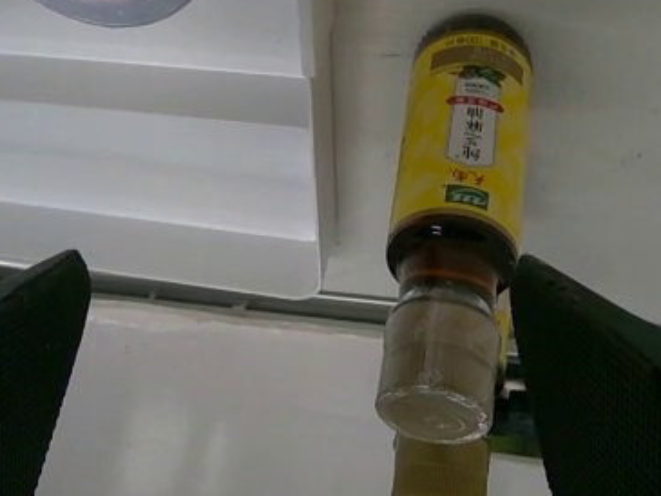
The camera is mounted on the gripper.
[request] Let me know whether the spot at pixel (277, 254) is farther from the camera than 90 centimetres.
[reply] No.
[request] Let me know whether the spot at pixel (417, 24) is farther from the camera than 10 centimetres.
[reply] Yes.
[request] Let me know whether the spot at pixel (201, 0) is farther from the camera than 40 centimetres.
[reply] No.
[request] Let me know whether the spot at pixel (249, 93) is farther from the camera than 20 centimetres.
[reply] Yes.
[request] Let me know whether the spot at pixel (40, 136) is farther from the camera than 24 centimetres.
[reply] Yes.
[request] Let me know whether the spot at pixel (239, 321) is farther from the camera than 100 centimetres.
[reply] No.
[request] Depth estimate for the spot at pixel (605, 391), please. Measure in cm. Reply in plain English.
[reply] Measured from the camera, the spot at pixel (605, 391) is 10.0 centimetres away.
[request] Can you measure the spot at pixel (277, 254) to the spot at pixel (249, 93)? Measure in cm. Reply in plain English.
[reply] From the spot at pixel (277, 254) to the spot at pixel (249, 93) it is 9.8 centimetres.
